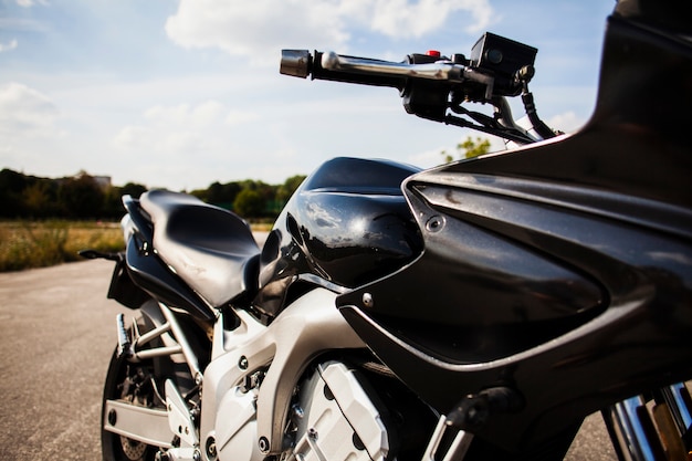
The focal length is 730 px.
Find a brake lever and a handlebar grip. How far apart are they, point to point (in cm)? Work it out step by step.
Brake lever: at (409, 71), depth ≈ 68.1 cm
Handlebar grip: at (318, 72), depth ≈ 72.5 cm
Gap across the image ≈ 8.7 cm
Depth gap = 72.5 − 68.1 = 4.4 cm
Distance = √(gap across the image² + depth gap²) = √(8.7² + 4.4²) = 9.7 cm
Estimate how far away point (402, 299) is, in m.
0.68
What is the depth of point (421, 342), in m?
0.68
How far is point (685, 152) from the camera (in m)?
0.55
